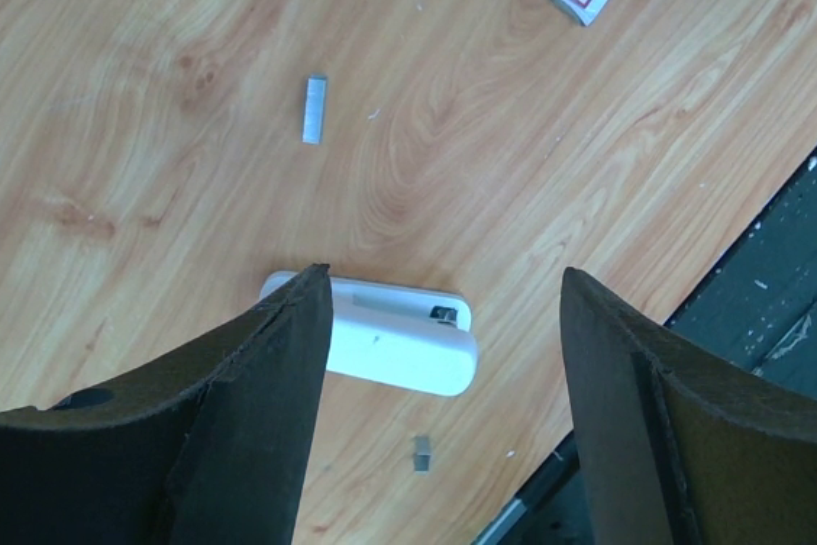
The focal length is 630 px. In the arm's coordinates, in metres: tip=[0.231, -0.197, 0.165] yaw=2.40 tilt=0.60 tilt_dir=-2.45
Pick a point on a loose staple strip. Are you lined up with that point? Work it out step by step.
Loose staple strip: pixel (313, 110)
Going straight down, the gripper lands at: (414, 141)
Gap right in the picture ≈ -0.045 m
Gap up in the picture ≈ 0.017 m
Picture right, in the arm's axes = (cos(yaw), sin(yaw)) = (cos(2.40), sin(2.40)) = (-0.737, 0.675)
Picture up, in the arm's axes = (-sin(yaw), cos(yaw)) = (-0.675, -0.737)
Move = gap right × picture right + gap up × picture up = -0.045 × (-0.737, 0.675) + 0.017 × (-0.675, -0.737) = (0.022, -0.043) m
Target = tip + move = (0.231, -0.197) + (0.022, -0.043) = (0.253, -0.240) m
Length of the move = √(0.022² + (-0.043)²) = 0.048 m
Lined up (within 0.02 m)? 0.048 ≥ 0.02, so no
